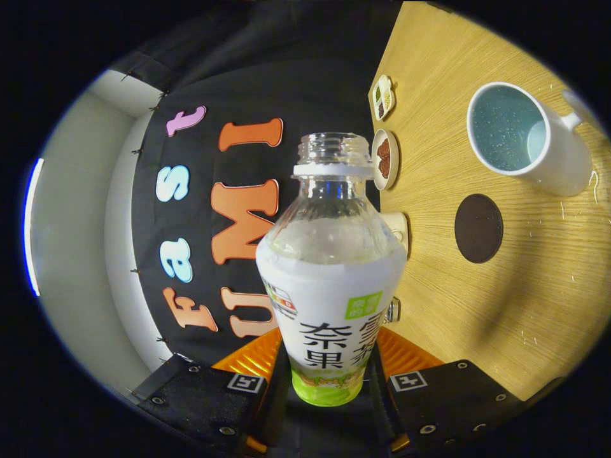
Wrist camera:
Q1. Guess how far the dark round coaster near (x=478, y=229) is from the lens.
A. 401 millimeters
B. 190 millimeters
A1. B.

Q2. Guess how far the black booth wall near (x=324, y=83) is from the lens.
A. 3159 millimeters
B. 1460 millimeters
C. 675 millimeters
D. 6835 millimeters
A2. C.

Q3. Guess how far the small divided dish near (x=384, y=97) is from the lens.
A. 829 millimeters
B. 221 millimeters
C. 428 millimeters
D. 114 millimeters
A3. C.

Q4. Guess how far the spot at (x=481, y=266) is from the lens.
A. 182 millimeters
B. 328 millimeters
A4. A.

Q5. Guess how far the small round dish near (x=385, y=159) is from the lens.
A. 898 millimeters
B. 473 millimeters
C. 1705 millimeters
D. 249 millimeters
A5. B.

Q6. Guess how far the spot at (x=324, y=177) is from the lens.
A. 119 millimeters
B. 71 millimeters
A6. B.

